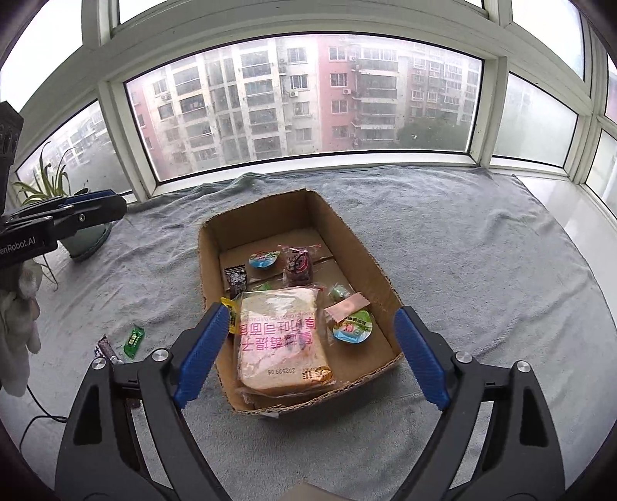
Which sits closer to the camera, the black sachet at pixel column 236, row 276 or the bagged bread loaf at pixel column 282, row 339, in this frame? the bagged bread loaf
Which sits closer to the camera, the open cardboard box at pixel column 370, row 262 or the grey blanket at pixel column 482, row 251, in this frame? the open cardboard box
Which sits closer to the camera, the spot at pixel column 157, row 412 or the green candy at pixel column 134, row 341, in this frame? the spot at pixel column 157, row 412
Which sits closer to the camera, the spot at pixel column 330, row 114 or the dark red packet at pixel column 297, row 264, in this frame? the dark red packet at pixel column 297, row 264
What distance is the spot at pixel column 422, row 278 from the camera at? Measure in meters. 0.29 m
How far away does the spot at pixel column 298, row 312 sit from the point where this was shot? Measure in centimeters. 22 cm
